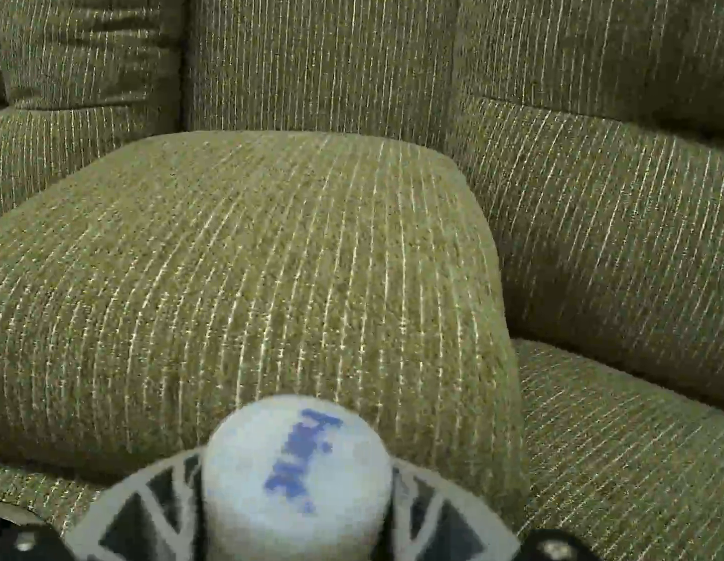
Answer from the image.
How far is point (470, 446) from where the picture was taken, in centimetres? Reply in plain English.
The camera is separated from point (470, 446) by 18.5 cm.
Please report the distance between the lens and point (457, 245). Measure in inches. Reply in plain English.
From the lens, point (457, 245) is about 10.2 in away.
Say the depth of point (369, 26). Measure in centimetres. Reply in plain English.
Point (369, 26) has a depth from the camera of 51.0 cm.
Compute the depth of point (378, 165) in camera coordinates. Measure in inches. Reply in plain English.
Relative to the camera, point (378, 165) sits at a depth of 13.8 in.
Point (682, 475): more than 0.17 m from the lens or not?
yes
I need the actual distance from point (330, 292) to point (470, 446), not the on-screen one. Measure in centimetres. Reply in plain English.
The direct distance between point (330, 292) and point (470, 446) works out to 8.3 cm.
